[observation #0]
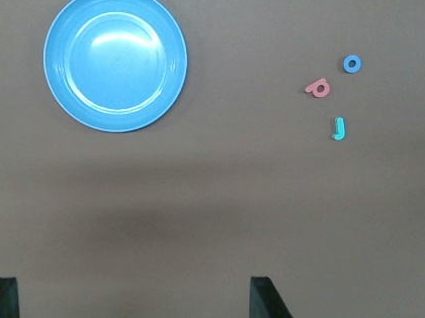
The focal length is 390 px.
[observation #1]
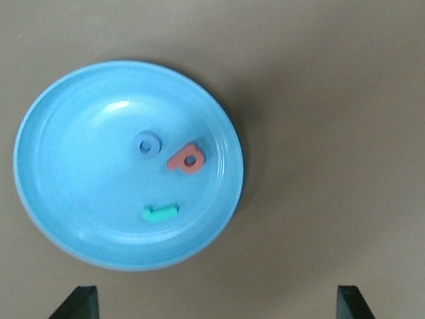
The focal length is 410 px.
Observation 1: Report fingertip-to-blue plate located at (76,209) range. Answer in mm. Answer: Approximately 260 mm.
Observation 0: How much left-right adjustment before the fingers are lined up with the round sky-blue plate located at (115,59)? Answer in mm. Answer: 53 mm left.
